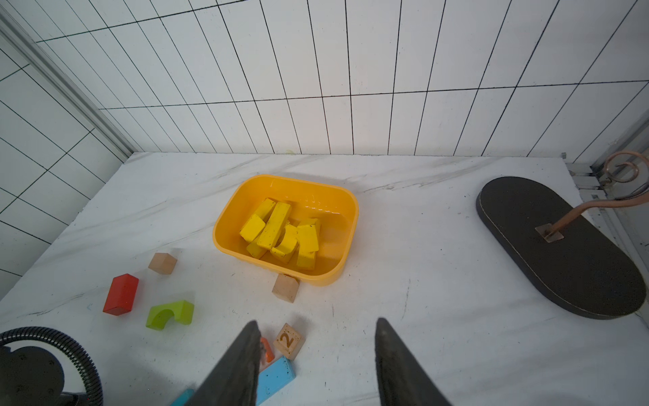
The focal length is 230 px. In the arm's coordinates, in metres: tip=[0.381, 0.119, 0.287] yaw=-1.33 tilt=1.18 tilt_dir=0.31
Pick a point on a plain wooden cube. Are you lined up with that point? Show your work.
Plain wooden cube: at (285, 289)
Where the gripper would land, going straight down: (349, 387)
Gap right in the image ≈ -0.089 m
Gap up in the image ≈ 0.111 m
Image right, in the arm's axes = (cos(yaw), sin(yaw)) = (cos(-1.33), sin(-1.33)) = (0.238, -0.971)
Image up, in the arm's axes = (-sin(yaw), cos(yaw)) = (0.971, 0.238)
Move = gap right × image right + gap up × image up = -0.089 × (0.238, -0.971) + 0.111 × (0.971, 0.238) = (0.087, 0.113) m
Goal = tip + move = (0.381, 0.119) + (0.087, 0.113) = (0.468, 0.232) m
Length of the move = √(0.087² + 0.113²) = 0.143 m
Lined up (within 0.02 m)? 0.143 ≥ 0.02, so no
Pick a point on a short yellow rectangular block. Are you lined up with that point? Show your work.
Short yellow rectangular block: at (269, 237)
Where the gripper would land, going straight down: (349, 387)
Gap right in the image ≈ -0.125 m
Gap up in the image ≈ 0.199 m
Image right, in the arm's axes = (cos(yaw), sin(yaw)) = (cos(-1.33), sin(-1.33)) = (0.238, -0.971)
Image up, in the arm's axes = (-sin(yaw), cos(yaw)) = (0.971, 0.238)
Move = gap right × image right + gap up × image up = -0.125 × (0.238, -0.971) + 0.199 × (0.971, 0.238) = (0.163, 0.169) m
Goal = tip + move = (0.381, 0.119) + (0.163, 0.169) = (0.544, 0.288) m
Length of the move = √(0.163² + 0.169²) = 0.235 m
Lined up (within 0.02 m)? 0.235 ≥ 0.02, so no
